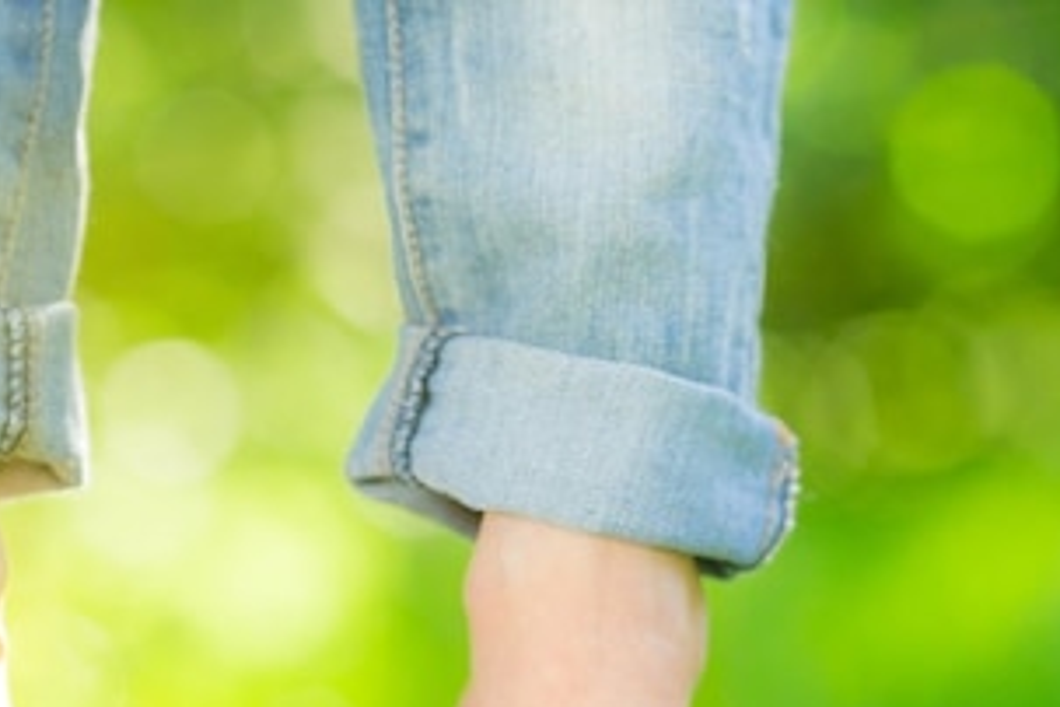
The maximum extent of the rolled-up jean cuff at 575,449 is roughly 97 mm.
